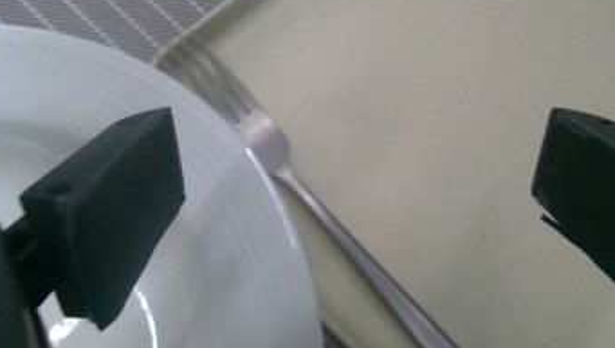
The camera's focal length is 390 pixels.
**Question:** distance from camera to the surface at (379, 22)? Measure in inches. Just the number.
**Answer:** 7.1

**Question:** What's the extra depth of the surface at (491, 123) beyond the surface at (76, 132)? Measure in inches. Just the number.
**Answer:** 1.4

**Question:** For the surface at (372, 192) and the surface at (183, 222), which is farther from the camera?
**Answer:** surface at (372, 192)

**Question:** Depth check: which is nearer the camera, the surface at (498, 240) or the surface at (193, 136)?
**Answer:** surface at (193, 136)

